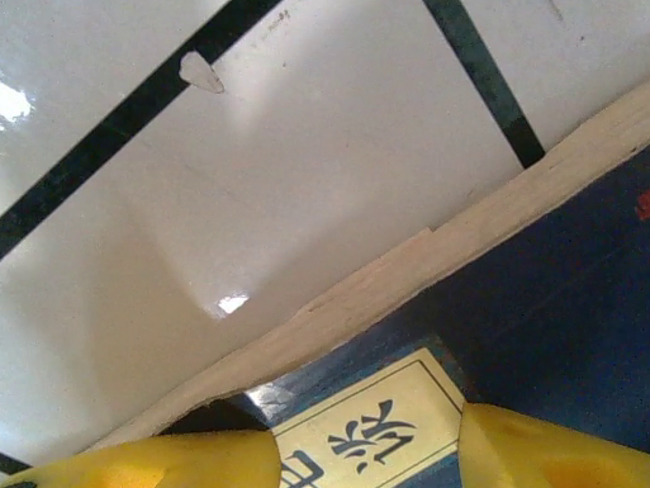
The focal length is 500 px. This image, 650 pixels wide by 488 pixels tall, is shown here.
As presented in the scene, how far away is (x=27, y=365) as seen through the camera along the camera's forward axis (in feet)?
0.245

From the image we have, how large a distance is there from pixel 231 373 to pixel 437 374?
0.107ft

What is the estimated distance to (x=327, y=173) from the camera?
0.067 meters

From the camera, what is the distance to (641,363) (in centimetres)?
8.5

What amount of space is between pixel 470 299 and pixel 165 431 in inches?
2.02

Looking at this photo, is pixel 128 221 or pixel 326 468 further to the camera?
pixel 326 468

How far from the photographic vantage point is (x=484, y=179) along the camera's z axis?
0.072m

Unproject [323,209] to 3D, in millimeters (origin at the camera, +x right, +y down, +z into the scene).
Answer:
(0, -5, 70)

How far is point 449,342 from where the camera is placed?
0.077m

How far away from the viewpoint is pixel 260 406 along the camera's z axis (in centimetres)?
7.9

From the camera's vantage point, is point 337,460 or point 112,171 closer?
point 112,171

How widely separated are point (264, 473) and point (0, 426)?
0.137 feet

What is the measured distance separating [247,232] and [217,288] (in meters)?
0.010

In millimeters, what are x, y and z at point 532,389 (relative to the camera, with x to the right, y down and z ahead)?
(36, 25, 84)

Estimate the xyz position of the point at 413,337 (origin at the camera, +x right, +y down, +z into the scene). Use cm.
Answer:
(1.3, 1.4, 7.5)

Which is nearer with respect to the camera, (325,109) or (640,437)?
(325,109)

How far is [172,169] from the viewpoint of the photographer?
0.063 meters

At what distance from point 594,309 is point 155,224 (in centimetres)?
6.7

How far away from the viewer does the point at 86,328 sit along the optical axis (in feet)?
0.240

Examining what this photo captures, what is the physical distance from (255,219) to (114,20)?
29 mm

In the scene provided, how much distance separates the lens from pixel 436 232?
73 millimetres
